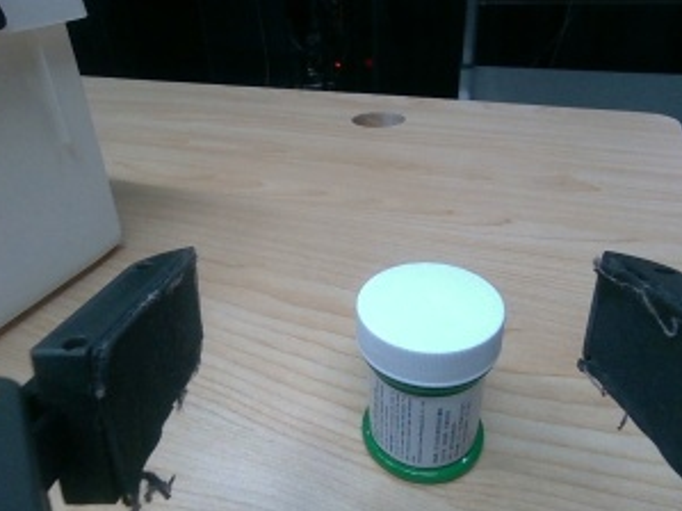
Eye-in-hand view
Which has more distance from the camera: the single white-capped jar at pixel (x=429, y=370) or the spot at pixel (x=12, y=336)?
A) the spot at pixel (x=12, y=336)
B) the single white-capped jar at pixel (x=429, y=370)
A
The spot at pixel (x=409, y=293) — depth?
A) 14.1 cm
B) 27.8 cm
A
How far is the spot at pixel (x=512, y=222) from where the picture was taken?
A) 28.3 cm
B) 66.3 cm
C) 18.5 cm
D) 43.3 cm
A
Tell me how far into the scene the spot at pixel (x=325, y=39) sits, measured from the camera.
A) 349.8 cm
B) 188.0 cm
B
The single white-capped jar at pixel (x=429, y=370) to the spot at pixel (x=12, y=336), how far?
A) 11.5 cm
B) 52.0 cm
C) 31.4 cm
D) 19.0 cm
D
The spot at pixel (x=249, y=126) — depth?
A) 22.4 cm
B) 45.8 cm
B
